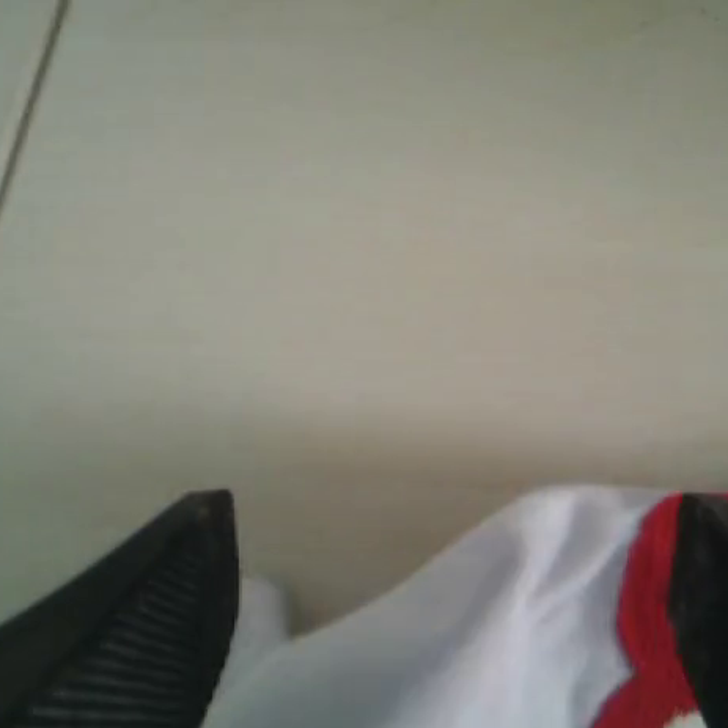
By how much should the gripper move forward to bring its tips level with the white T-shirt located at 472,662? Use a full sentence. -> The fingertips would draw even with the white T-shirt located at 472,662 after a forward move of 50 millimeters.
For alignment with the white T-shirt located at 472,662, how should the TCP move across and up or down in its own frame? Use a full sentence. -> The sideways and vertical offset from the gripper's axis to the white T-shirt located at 472,662 is 3 millimeters right and 68 millimeters down.
